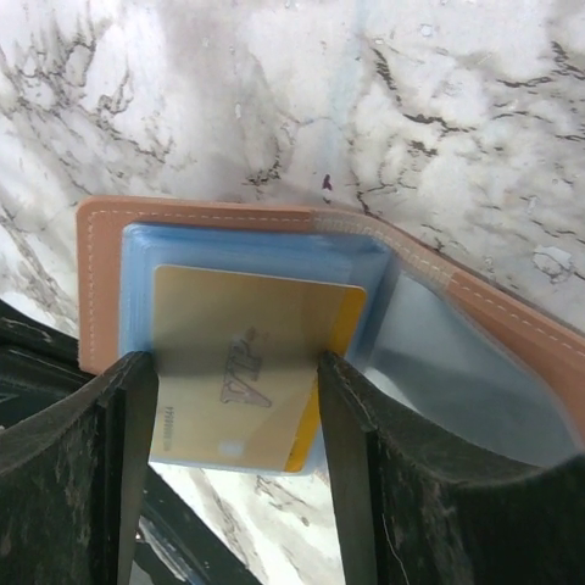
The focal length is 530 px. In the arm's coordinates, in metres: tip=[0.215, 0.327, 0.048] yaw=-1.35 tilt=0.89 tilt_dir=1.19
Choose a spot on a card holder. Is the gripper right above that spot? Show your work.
Card holder: pixel (522, 386)
Spot straight below the gripper: (235, 362)
Offset right in the picture ≈ 0.065 m
Offset up in the picture ≈ 0.006 m, ignoring height (the point only appears below the landing spot because of the viewpoint)
Picture right, in the arm's axes = (cos(yaw), sin(yaw)) = (cos(-1.35), sin(-1.35)) = (0.219, -0.976)
Picture up, in the arm's axes = (-sin(yaw), cos(yaw)) = (0.976, 0.219)
Move = offset right × picture right + offset up × picture up = 0.065 × (0.219, -0.976) + 0.006 × (0.976, 0.219) = (0.020, -0.062) m
Target = tip + move = (0.215, 0.327) + (0.020, -0.062) = (0.235, 0.265) m
Length of the move = √(0.020² + (-0.062)²) = 0.065 m
Lined up (within 0.02 m)? 0.065 ≥ 0.02, so no
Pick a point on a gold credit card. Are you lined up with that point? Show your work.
Gold credit card: pixel (245, 328)
Spot straight below the gripper: (235, 362)
Offset right in the picture ≈ 0.006 m
Offset up in the picture ≈ 0.013 m
Picture right, in the arm's axes = (cos(yaw), sin(yaw)) = (cos(-1.35), sin(-1.35)) = (0.219, -0.976)
Picture up, in the arm's axes = (-sin(yaw), cos(yaw)) = (0.976, 0.219)
Move = offset right × picture right + offset up × picture up = 0.006 × (0.219, -0.976) + 0.013 × (0.976, 0.219) = (0.014, -0.003) m
Target = tip + move = (0.215, 0.327) + (0.014, -0.003) = (0.229, 0.324) m
Length of the move = √(0.014² + (-0.003)²) = 0.014 m
Lined up (within 0.02 m)? 0.014 < 0.02, so yes
